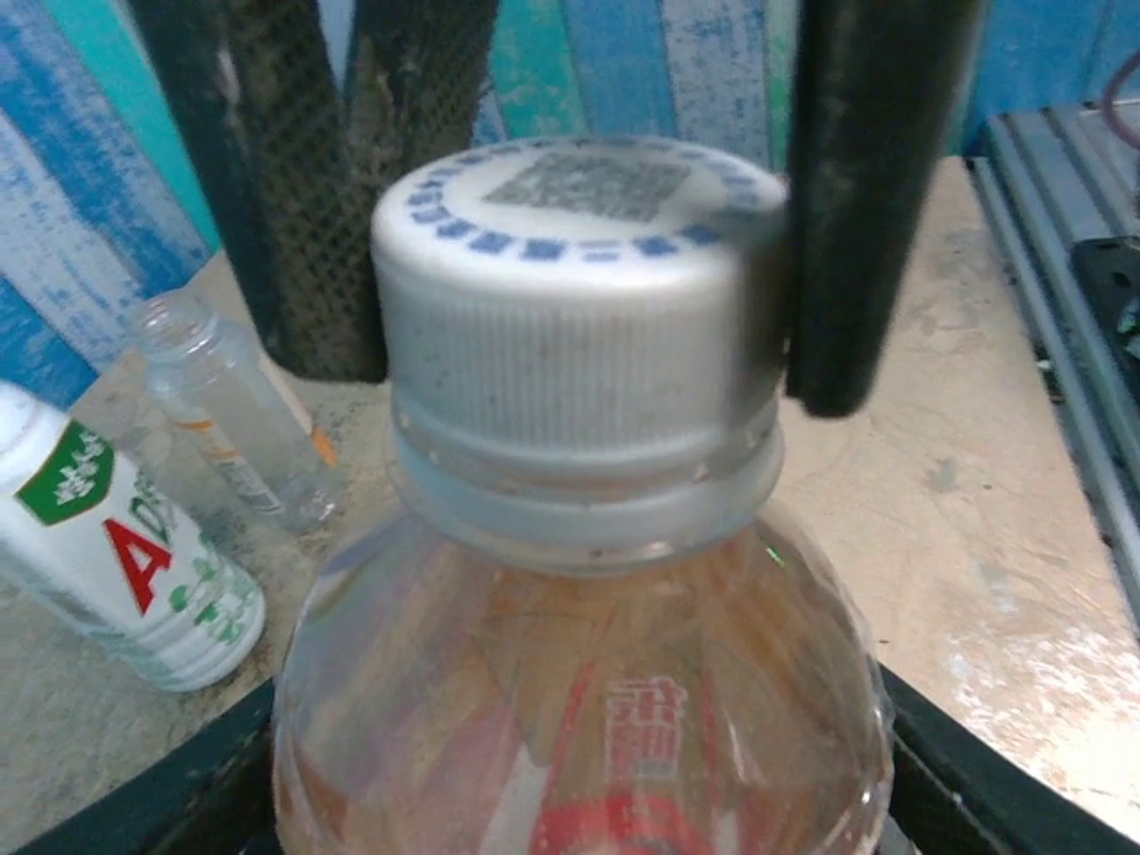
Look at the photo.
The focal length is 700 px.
Q1. Going straight to the white cap at pixel 583,337 from the bottle at pixel 97,544, does the wrist move toward the image's right or left side?
A1. right

Q2. A laser rangefinder at the camera fires one pulse that strikes both the bottle at pixel 97,544 and the white cap at pixel 583,337. Does the reflection off the bottle at pixel 97,544 come back earlier?
A2. no

